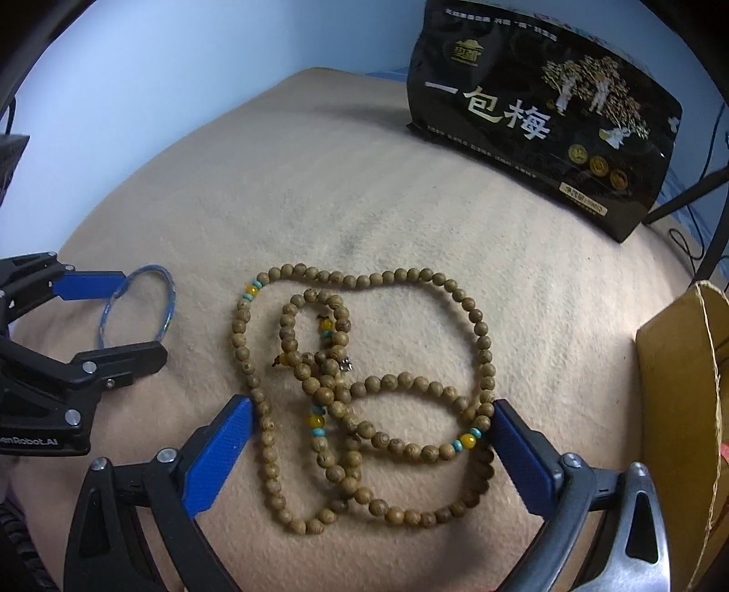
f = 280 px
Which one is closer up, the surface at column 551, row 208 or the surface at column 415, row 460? The surface at column 415, row 460.
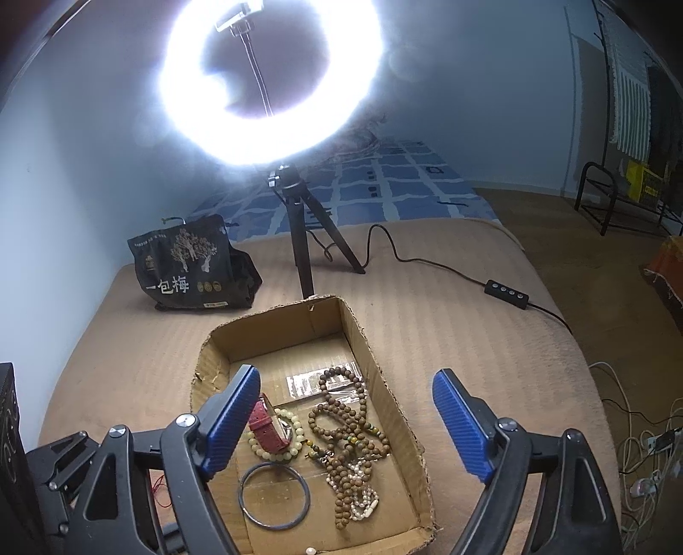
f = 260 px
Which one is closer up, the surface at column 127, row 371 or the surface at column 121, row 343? The surface at column 127, row 371.
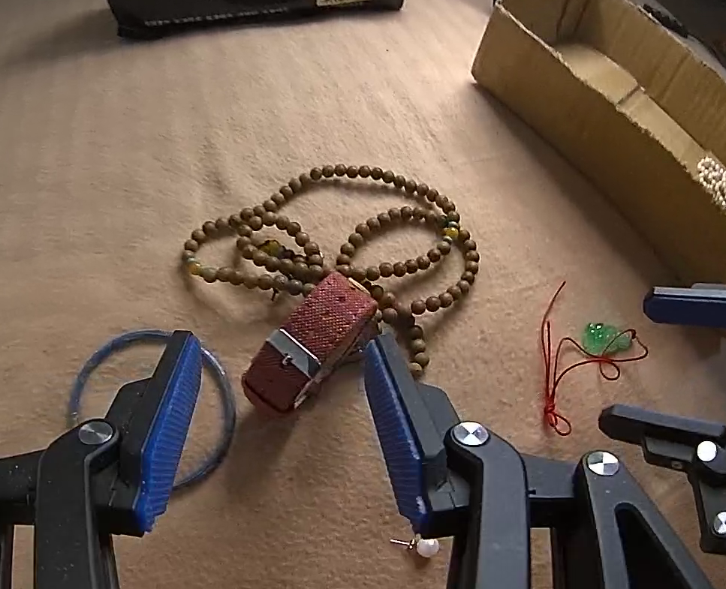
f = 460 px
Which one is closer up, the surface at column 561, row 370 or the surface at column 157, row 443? The surface at column 157, row 443.
